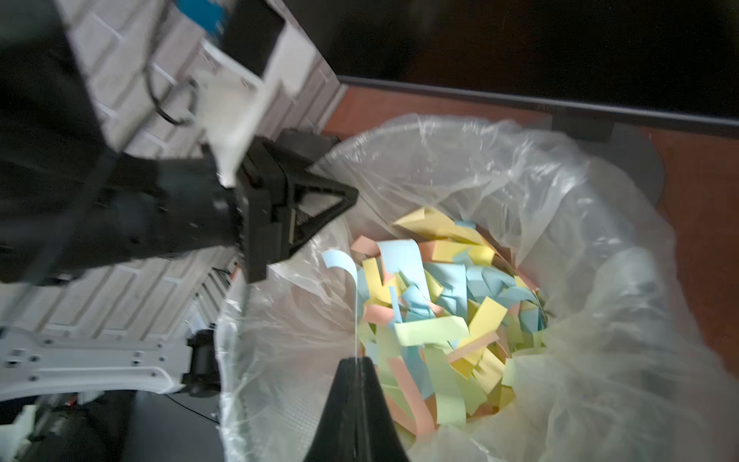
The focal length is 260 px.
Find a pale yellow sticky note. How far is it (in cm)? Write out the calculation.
Location: (440, 329)
Edge pixels: (397, 334), (467, 326)
Apparent size = √((467 - 397)² + (334 - 326)²) = 70 px
Physical size ≈ 6.1 cm
Depth = focal length × physical size / apparent size = 260 × 6.1 / 70 = 22.7 cm
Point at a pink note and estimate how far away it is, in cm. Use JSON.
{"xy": [422, 414], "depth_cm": 20.6}
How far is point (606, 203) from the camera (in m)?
0.104
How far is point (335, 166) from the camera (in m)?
0.212
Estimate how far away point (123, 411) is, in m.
0.569
